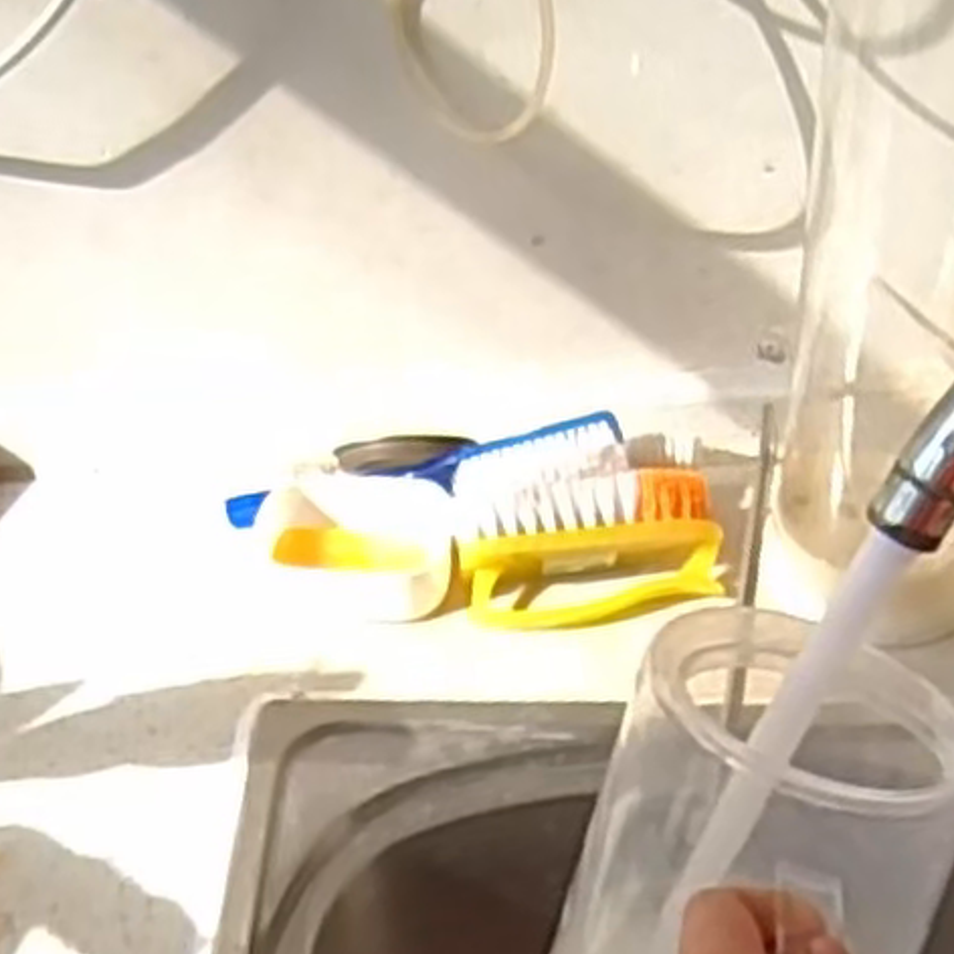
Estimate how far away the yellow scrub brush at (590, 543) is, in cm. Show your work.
Edges: (458, 575), (720, 528)
Physical size across the view: about 14.0 cm
Size in the image = sqrt((720 - 458)^2 + (575 - 528)^2) = 266 px
Focal length: about 1340 px
Distance from the camera = focal length * physical size / size in the image = 1340 * 14.0 / 266 = 70.5 cm
